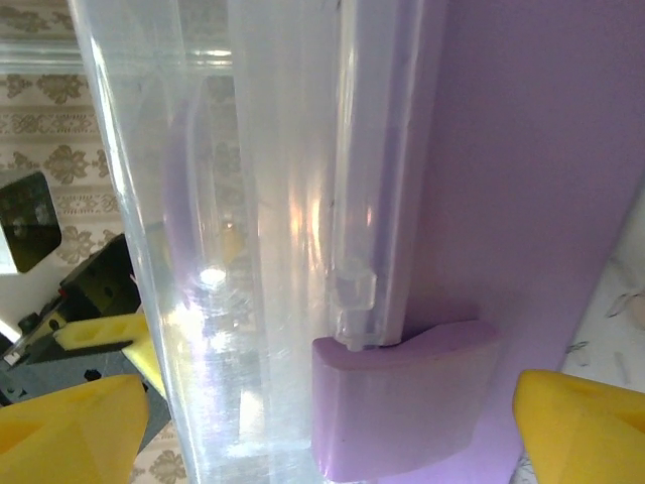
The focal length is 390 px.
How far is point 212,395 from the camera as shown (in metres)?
0.116

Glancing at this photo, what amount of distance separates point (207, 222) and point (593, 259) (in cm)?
10.5

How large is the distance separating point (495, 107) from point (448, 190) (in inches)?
0.75

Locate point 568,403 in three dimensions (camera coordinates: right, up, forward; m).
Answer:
(0.047, -0.031, 0.075)

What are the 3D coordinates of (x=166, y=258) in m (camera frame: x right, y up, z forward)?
(-0.039, -0.004, 0.096)

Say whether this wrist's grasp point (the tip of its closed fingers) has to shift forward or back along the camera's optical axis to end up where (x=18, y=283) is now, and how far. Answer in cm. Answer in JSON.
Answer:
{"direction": "forward", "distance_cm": 9.3}

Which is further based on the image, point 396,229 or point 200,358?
point 200,358

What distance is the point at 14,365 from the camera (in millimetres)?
149

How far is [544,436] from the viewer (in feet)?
0.271

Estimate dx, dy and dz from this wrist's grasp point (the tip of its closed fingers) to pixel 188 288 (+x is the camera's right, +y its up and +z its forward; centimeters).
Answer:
(-3.6, 2.4, 0.6)

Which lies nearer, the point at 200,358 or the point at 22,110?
the point at 200,358

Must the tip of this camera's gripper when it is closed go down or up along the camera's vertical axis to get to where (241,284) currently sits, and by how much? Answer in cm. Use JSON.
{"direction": "up", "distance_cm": 2.5}

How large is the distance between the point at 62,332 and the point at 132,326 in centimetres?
3.1

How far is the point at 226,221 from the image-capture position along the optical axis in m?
0.092

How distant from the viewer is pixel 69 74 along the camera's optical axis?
0.672 meters

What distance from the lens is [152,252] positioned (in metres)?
0.096

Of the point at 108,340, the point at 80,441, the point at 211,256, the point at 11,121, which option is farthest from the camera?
the point at 11,121

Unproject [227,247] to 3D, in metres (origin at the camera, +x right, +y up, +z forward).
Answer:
(-0.024, -0.001, 0.095)

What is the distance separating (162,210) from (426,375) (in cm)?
7.3

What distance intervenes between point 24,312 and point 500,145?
217 millimetres

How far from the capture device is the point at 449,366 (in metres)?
0.094

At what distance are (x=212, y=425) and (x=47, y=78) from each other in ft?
2.571

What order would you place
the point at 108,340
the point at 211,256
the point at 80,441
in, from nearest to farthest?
the point at 80,441 → the point at 211,256 → the point at 108,340

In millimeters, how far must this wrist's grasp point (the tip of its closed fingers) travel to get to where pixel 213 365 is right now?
37

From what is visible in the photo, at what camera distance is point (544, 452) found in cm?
8.3

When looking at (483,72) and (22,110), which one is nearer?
(483,72)

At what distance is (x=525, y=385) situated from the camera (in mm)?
89
